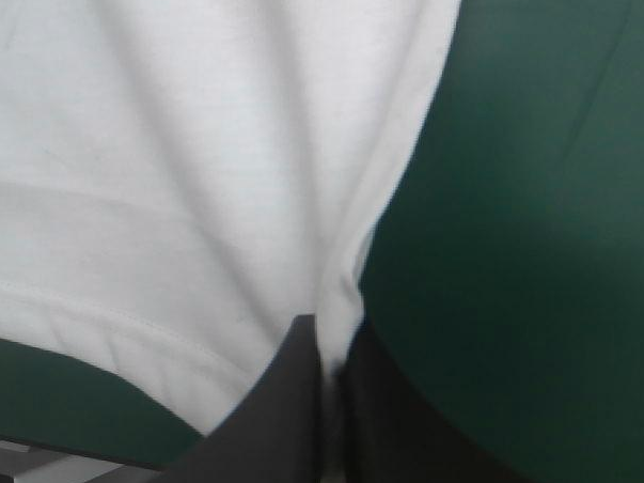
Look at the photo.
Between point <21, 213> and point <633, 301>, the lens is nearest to point <633, 301>.
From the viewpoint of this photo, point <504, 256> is 14.1 centimeters away.
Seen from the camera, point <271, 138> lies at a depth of 14.8 centimeters.
